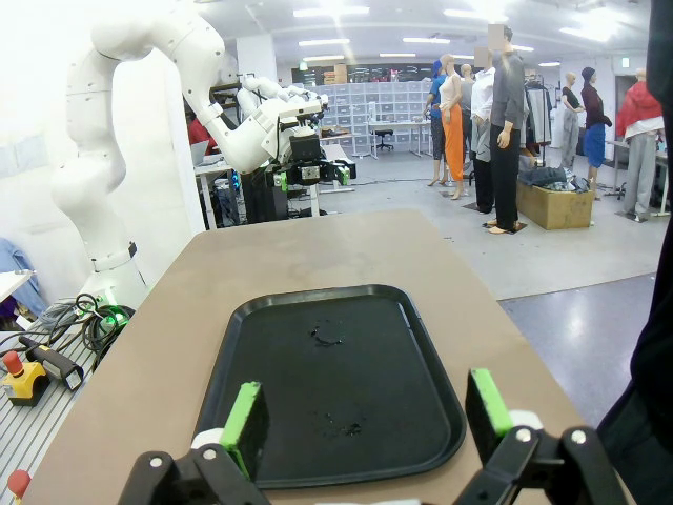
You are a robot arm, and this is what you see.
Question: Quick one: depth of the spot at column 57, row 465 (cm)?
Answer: ~29 cm

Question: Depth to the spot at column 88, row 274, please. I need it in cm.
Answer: ~199 cm

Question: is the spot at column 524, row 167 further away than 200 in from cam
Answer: nope

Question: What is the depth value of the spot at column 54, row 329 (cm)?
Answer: ~72 cm

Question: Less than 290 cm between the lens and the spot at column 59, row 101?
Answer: yep

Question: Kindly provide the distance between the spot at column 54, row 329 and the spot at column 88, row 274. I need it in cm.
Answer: ~150 cm

